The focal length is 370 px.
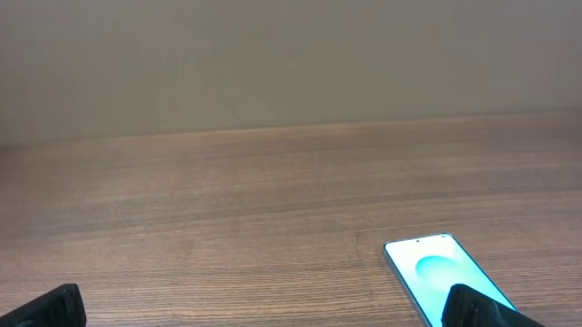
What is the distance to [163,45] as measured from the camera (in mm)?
549

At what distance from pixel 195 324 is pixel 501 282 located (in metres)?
0.26

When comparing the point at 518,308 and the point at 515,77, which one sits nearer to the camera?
the point at 518,308

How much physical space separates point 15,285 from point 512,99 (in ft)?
2.38

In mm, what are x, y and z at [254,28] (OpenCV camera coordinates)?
(-55, -199, 549)

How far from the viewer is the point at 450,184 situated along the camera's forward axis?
45.7 centimetres

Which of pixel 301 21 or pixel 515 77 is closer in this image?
pixel 301 21

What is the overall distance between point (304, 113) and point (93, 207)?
347 mm

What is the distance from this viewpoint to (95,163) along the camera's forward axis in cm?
53.3

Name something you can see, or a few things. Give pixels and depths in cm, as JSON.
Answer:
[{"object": "phone", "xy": [434, 280], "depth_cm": 31.4}, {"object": "wooden table", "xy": [243, 194], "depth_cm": 45.0}]

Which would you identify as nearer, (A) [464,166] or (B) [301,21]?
(A) [464,166]

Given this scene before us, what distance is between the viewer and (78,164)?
0.54m

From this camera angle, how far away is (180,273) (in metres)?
0.34

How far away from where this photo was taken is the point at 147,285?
325mm

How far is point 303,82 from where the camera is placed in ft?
1.95

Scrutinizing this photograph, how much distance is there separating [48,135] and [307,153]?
1.440 feet

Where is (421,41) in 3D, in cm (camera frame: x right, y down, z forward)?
(19.6, -18.3, 57.7)

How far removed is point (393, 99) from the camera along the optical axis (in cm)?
61.8
